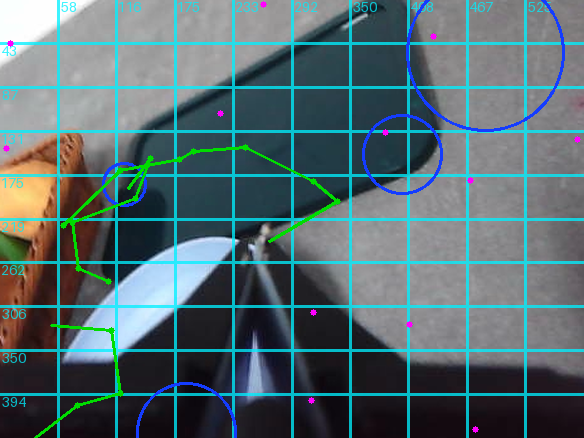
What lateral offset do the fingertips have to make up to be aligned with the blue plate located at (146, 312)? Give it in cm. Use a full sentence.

Centering the tool tip on the blue plate located at (146, 312) calls for a sideways translation of 7.0 cm to the left.

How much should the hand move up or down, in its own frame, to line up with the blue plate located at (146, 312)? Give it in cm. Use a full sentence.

On the wrist cam picture, the blue plate located at (146, 312) is away from where the fingers aim, vertically, by 16.0 cm down.

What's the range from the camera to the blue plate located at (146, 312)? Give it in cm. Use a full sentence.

In camera coordinates, the blue plate located at (146, 312) has a depth of 36.2 cm.

